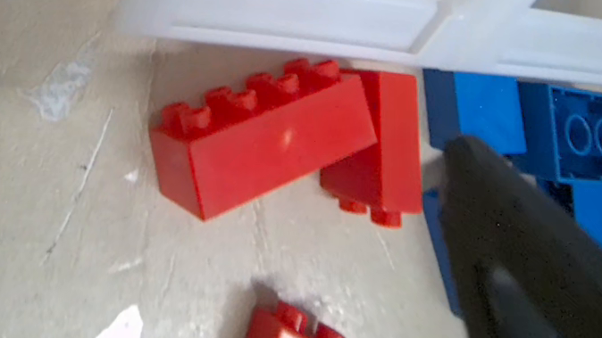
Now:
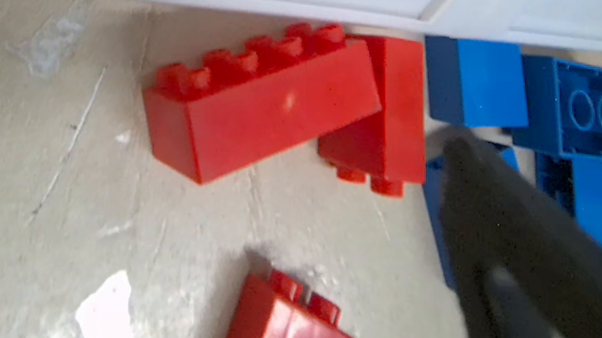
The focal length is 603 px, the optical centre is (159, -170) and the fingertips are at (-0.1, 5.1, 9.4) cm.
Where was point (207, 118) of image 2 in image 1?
[209, 155]
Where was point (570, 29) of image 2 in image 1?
[560, 62]
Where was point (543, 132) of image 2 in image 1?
[541, 158]
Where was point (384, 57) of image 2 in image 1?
[379, 91]
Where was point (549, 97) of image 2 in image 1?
[546, 123]
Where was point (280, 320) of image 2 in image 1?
out of view
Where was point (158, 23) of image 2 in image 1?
[162, 64]
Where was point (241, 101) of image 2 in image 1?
[242, 138]
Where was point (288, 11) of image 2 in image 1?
[283, 45]
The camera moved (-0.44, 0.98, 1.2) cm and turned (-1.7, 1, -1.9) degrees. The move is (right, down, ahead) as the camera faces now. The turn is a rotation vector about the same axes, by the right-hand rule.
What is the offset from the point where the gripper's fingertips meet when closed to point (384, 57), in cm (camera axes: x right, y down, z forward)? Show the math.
Match in image 1: (379, 91)
Lens distortion: small
Corrected for the turn = (379, 91) rotated by (1.7, -1, 1.9) degrees = (356, 75)
Disparity in x = 356 − 384 = -28 px
Pixels from centre = 356 − 159 = 197 px
Depth = (focal length × move right − pixels from centre × move ahead) / disparity = (603 × (-0.44) − 197 × 1.2) / (-28) = (-265.32 − 236.4) / (-28) = -501.72 / (-28) = 17.9 cm
Right of the camera ≈ 6.7 cm
Down from the camera ≈ 6.3 cm
Offset = (right, down, depth) − fingertips = (6.7, 6.3, 17.9) − (-0.1, 5.1, 9.4) = (6.8, 1.2, 8.5) cm
Would the fingertips close on that exact spot? no
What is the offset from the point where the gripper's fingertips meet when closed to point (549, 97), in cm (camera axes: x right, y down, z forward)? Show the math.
Match in image 1: (546, 123)
Lens distortion: small
Corrected for the turn = (546, 123) rotated by (1.7, -1, 1.9) degrees = (517, 110)
Disparity in x = 517 − 549 = -32 px
Pixels from centre = 517 − 159 = 358 px
Depth = (focal length × move right − pixels from centre × move ahead) / disparity = (603 × (-0.44) − 358 × 1.2) / (-32) = (-265.32 − 429.6) / (-32) = -694.92 / (-32) = 21.7 cm
Right of the camera ≈ 14.2 cm
Down from the camera ≈ 9.0 cm
Offset = (right, down, depth) − fingertips = (14.2, 9.0, 21.7) − (-0.1, 5.1, 9.4) = (14.3, 3.9, 12.3) cm
Would the fingertips close on that exact spot? no
